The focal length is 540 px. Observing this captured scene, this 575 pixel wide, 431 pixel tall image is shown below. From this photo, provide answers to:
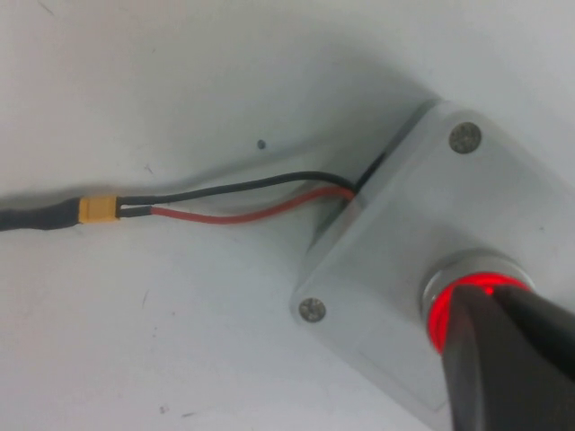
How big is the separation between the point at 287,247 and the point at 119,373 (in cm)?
9.8

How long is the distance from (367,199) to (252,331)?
0.077 m

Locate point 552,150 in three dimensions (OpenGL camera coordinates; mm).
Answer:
(95, 25, -191)

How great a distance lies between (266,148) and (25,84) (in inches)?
3.87

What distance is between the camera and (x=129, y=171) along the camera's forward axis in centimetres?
21.8

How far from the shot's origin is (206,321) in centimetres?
23.0

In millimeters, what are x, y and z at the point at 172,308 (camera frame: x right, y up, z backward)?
(-46, -37, -231)

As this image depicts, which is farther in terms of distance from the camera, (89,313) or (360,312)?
(89,313)

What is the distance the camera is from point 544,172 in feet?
0.602

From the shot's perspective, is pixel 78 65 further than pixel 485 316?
Yes

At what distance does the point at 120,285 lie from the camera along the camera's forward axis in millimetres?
232

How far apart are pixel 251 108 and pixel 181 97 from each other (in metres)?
0.027

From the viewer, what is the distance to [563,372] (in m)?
0.064

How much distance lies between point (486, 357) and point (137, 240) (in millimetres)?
179

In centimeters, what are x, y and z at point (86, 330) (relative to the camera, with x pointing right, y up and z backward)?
(-8.5, -4.8, -24.0)

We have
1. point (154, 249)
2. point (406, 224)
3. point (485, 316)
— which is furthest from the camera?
point (154, 249)

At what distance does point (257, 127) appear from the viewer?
205 mm

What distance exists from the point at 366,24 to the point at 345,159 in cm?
4.7

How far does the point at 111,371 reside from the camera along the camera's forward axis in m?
0.244

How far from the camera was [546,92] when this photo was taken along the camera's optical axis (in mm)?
187

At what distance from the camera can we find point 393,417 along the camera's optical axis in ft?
0.748

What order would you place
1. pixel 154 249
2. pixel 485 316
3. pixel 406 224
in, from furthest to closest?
pixel 154 249 → pixel 406 224 → pixel 485 316
